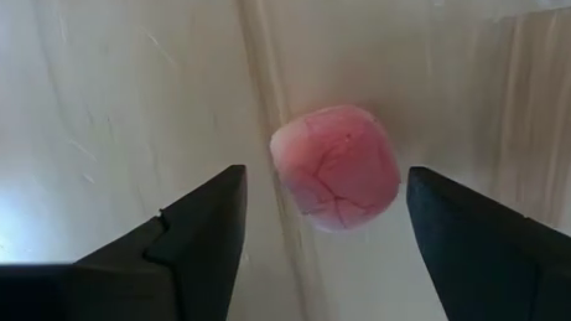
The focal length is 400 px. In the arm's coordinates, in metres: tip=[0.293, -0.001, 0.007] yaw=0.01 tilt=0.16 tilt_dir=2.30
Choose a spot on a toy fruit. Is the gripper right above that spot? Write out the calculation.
Toy fruit: pixel (335, 167)
Spot straight below the gripper: (329, 183)
Gap right in the image ≈ 0.002 m
Gap up in the image ≈ 0.010 m
Image right, in the arm's axes = (cos(yaw), sin(yaw)) = (cos(0.01), sin(0.01)) = (1.000, 0.010)
Image up, in the arm's axes = (-sin(yaw), cos(yaw)) = (-0.010, 1.000)
Move = gap right · image right + gap up · image up = 0.002 · (1.000, 0.010) + 0.010 · (-0.010, 1.000) = (0.002, 0.010) m
Goal = tip + move = (0.293, -0.001) + (0.002, 0.010) = (0.295, 0.009) m
Length of the move = √(0.002² + 0.010²) = 0.010 m
Lined up (within 0.02 m)? 0.010 < 0.02, so yes
